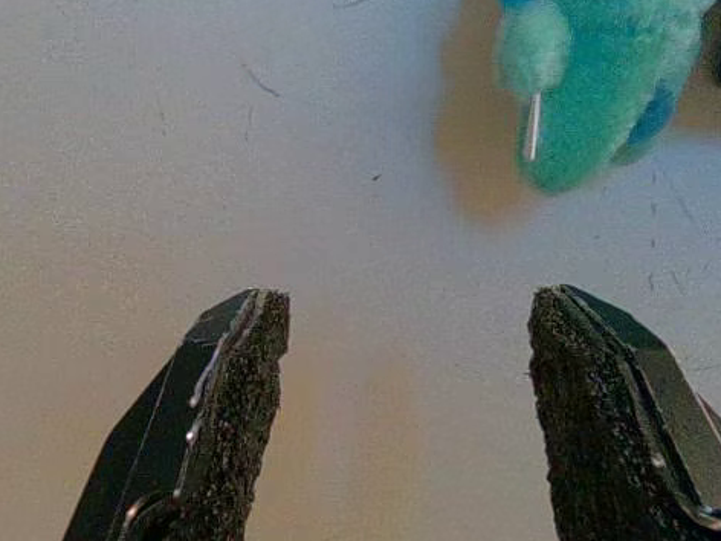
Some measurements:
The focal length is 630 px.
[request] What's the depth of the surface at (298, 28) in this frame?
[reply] 0.170 meters.
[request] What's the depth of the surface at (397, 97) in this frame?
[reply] 0.172 meters.
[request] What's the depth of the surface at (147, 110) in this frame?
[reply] 0.178 meters.
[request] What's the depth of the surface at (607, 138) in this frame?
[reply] 0.135 meters.
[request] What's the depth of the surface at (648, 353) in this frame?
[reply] 0.083 meters.
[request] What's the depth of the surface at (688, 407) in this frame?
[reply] 0.076 meters.
